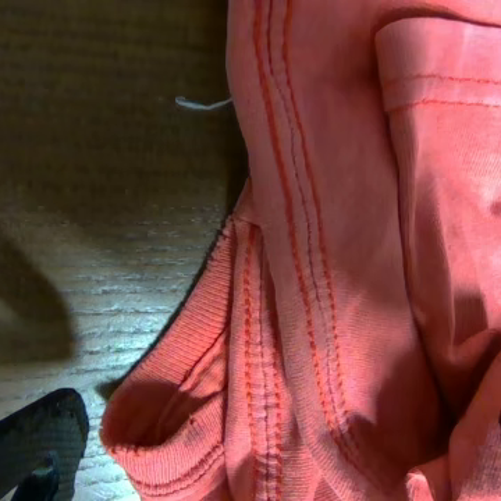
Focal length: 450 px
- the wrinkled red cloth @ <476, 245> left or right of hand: right
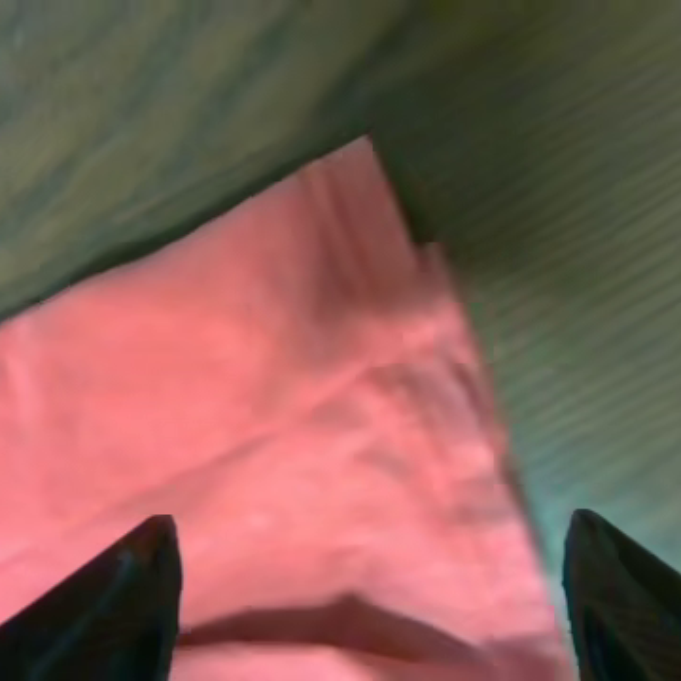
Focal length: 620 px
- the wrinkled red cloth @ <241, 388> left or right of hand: left
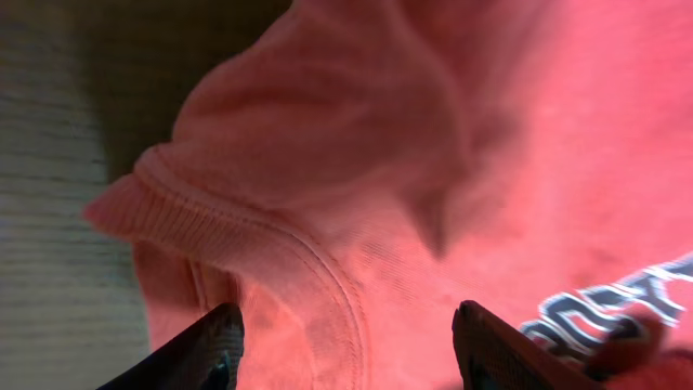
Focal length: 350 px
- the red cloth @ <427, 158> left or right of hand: right
